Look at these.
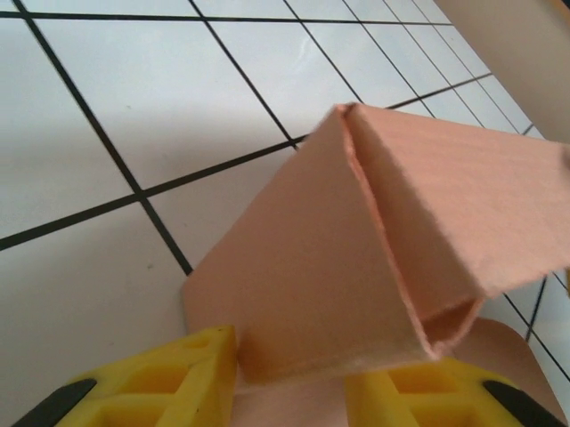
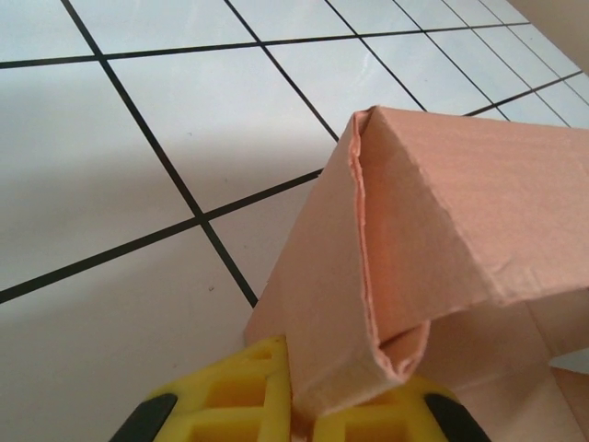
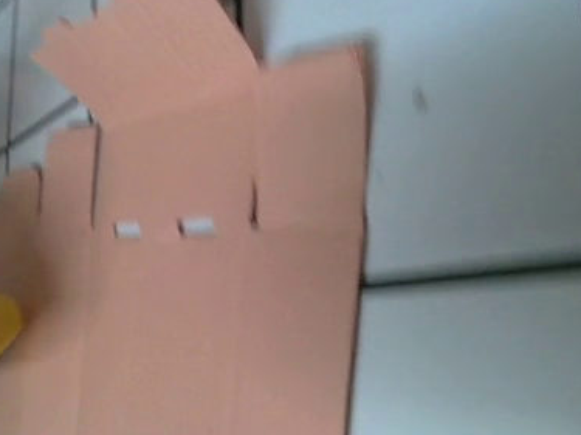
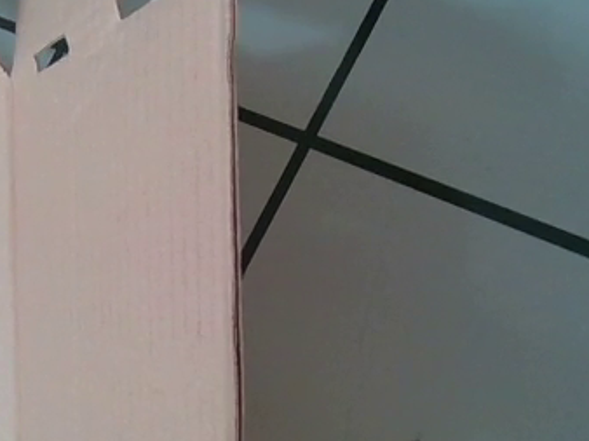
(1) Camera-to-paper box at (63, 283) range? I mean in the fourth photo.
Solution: The paper box at (63, 283) sits 14.6 cm from the camera.
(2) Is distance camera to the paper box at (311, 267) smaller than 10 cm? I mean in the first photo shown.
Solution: Yes
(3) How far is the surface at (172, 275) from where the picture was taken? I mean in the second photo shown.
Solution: The surface at (172, 275) is at a depth of 13.7 cm.
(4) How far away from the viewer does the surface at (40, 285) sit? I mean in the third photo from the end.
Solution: Measured from the camera, the surface at (40, 285) is 11.8 cm away.
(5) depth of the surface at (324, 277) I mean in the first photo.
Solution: The camera depth at the surface at (324, 277) is 6.4 cm.
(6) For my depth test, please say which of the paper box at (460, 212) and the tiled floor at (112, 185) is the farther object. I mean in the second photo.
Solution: Between the tiled floor at (112, 185) and the paper box at (460, 212), the one that lies farther from the camera is the tiled floor.
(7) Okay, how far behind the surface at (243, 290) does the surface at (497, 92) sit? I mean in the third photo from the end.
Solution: How much farther the surface at (497, 92) is than the surface at (243, 290) from the camera: 20.0 cm.
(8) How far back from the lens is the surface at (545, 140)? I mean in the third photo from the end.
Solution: The estimated depth of the surface at (545, 140) from the camera is 7.4 cm.
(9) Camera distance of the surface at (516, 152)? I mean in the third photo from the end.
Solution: The photo places the surface at (516, 152) at a depth of 6.6 cm.
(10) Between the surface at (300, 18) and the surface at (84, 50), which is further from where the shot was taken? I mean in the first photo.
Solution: Ranking the surface at (84, 50) and the surface at (300, 18) by depth, the farther comes out as the surface at (300, 18).
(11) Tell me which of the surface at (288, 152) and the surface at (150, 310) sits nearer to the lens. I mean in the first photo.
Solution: Weighing the surface at (288, 152) against the surface at (150, 310) for camera distance, the nearer is the surface at (150, 310).
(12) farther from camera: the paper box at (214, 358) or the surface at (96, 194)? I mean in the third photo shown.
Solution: Seen from the camera, of the paper box at (214, 358) and the surface at (96, 194) the further one is the surface at (96, 194).
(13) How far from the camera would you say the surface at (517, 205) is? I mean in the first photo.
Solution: Looking through the camera, the surface at (517, 205) is about 6.7 cm away.
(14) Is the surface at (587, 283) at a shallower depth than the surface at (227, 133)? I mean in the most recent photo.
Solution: No
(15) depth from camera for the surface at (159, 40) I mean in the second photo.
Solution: Seen from the camera, the surface at (159, 40) lies at a depth of 19.9 cm.
